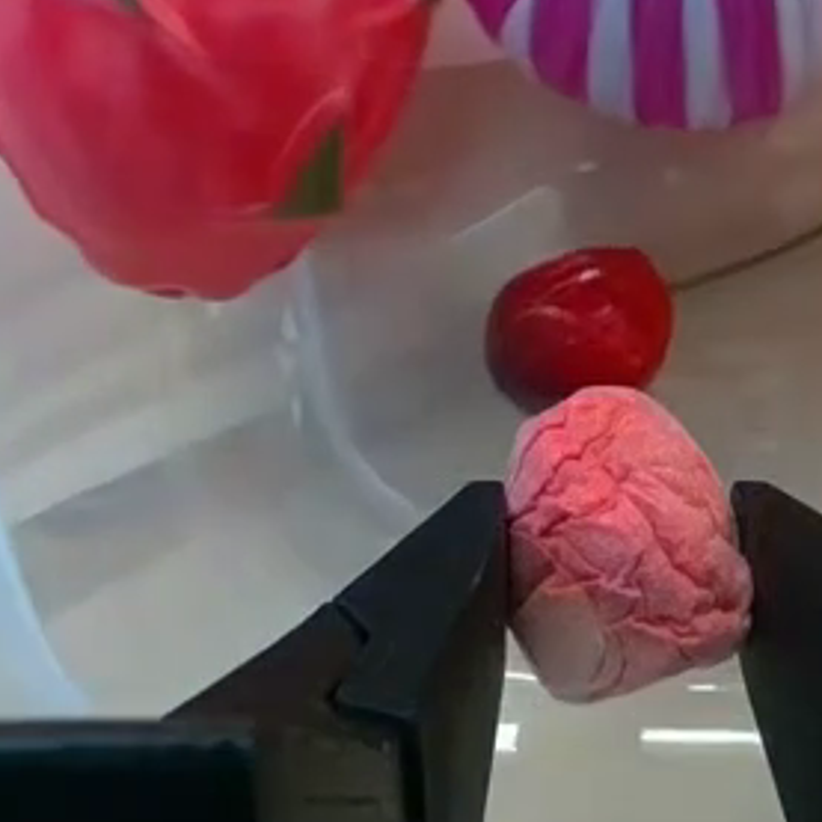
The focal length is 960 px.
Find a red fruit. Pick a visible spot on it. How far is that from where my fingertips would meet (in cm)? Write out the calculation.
Where the fingertips would meet: at (636, 532), depth ≈ 11.0 cm
Red fruit: at (583, 310), depth ≈ 11.2 cm
Ahead = object depth - fingertip depth = 11.2 - 11.0 = 0.2 cm
Right of the fingertips ≈ -0.6 cm
Down from the fingertips ≈ -2.5 cm
Straight-line distance = sqrt(ahead^2 + right^2 + down^2) = sqrt(0.2^2 + (-0.6)^2 + (-2.5)^2) = 2.6 cm
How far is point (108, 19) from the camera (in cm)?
8.7
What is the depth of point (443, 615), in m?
0.072
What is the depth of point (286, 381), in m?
0.141
